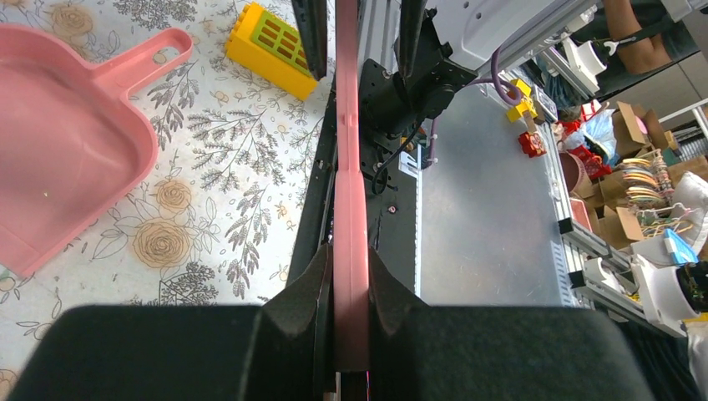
### What is the lateral distance, with direction, from the gripper tips to the yellow holed block at 264,43?
(A) right: 9.4cm (B) left: 9.4cm
B

### Is the fingertip distance to the pink dustpan shorter than 60cm?
(A) Yes (B) No
A

### Would the gripper still be short of the yellow holed block at 264,43 after advancing 60cm in the direction it points?
(A) Yes (B) No
B

